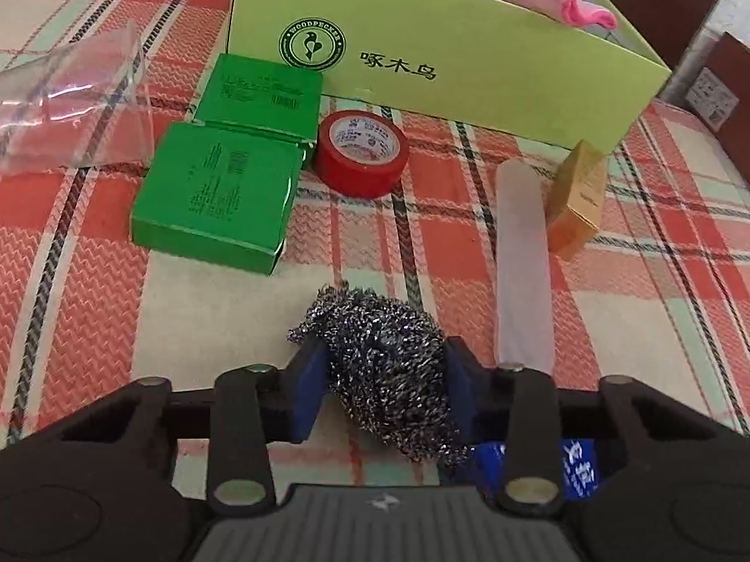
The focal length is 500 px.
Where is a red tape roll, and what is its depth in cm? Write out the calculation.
Location: (363, 154)
Endpoints: (316, 146), (406, 163)
Size in the image = √((406 - 316)² + (163 - 146)²) = 92 px
Actual size ≈ 4.4 cm
Distance from the camera = focal length × actual size / size in the image = 500 × 4.4 / 92 = 23.9 cm
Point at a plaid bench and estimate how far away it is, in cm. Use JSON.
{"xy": [26, 257], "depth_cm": 16.1}
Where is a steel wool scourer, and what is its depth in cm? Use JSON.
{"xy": [385, 370], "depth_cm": 14.3}
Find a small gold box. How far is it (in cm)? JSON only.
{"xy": [578, 197], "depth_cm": 25.3}
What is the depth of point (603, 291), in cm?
25.5
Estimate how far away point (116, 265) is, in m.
0.176
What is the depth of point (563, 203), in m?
0.251
